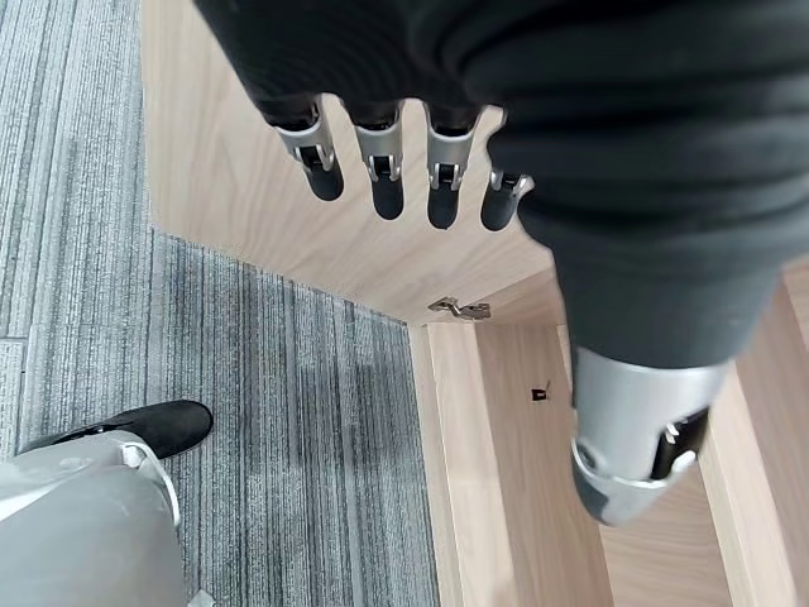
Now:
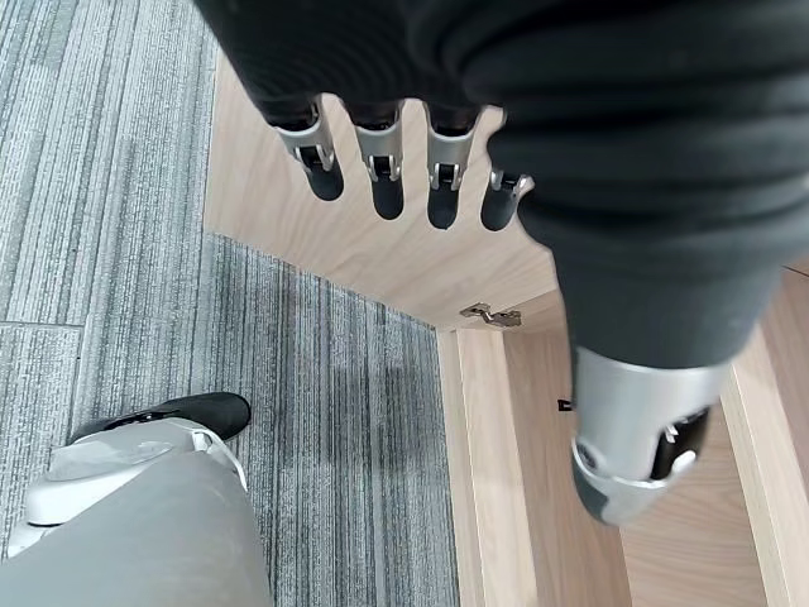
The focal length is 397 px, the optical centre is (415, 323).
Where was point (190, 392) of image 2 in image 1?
[146, 402]
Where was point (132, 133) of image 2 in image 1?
[72, 131]
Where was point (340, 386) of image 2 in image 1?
[309, 387]
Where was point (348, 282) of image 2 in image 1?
[311, 280]
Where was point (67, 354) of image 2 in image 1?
[11, 368]
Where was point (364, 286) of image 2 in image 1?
[328, 283]
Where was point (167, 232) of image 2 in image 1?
[114, 234]
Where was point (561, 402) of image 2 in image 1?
[535, 392]
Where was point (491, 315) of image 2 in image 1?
[459, 308]
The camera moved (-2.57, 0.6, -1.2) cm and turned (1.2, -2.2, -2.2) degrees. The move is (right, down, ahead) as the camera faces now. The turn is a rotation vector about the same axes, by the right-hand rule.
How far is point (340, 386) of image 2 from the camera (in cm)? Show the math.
Match in image 1: (309, 387)
Lens distortion: small
Without the rotation = (309, 387) rotated by (-1.2, 2.2, 2.2) degrees = (322, 391)
Parallax in x = 322 - 340 = -18 px
Pixels from centre = 322 - 415 = -93 px
Depth = (focal length * move right - pixels from centre * move ahead) / parallax = (397 * (-2.57) - (-93) * (-1.2)) / (-18) = (-1020.29 - 111.6) / (-18) = -1131.89 / (-18) = 62.9 cm
